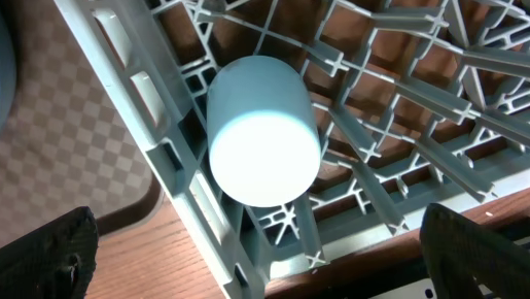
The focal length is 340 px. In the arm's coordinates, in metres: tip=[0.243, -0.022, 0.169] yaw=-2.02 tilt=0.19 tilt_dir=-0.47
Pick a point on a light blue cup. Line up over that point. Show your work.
Light blue cup: at (265, 144)
Where the gripper would land: (251, 146)
Offset right in the image ≈ 0.007 m
Offset up in the image ≈ 0.001 m
Image right, in the arm's axes = (cos(yaw), sin(yaw)) = (cos(-2.02), sin(-2.02)) = (-0.434, -0.901)
Image up, in the arm's axes = (-sin(yaw), cos(yaw)) = (0.901, -0.434)
Move = offset right × image right + offset up × image up = 0.007 × (-0.434, -0.901) + 0.001 × (0.901, -0.434) = (-0.002, -0.007) m
New position = tip + move = (0.243, -0.022) + (-0.002, -0.007) = (0.241, -0.029) m
Length of the move = √((-0.002)² + (-0.007)²) = 0.007 m
Lined up before the move (within 0.02 m)? 0.007 < 0.02, so yes
